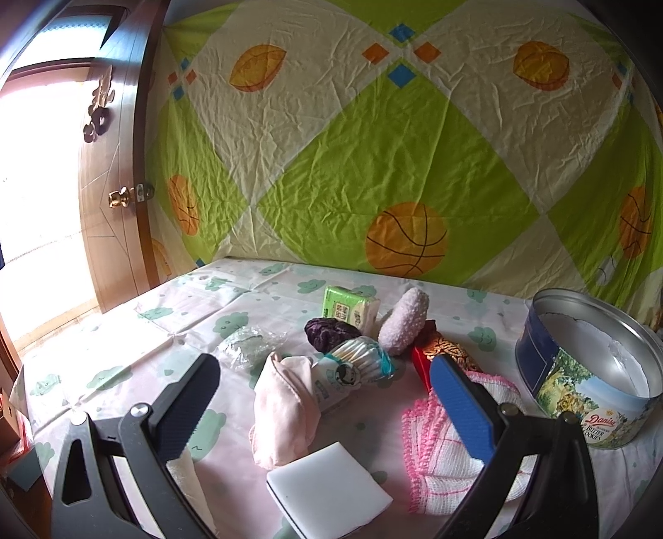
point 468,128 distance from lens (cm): 30
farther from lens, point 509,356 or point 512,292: point 512,292
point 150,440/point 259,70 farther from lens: point 259,70
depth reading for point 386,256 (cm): 45
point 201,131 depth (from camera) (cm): 48
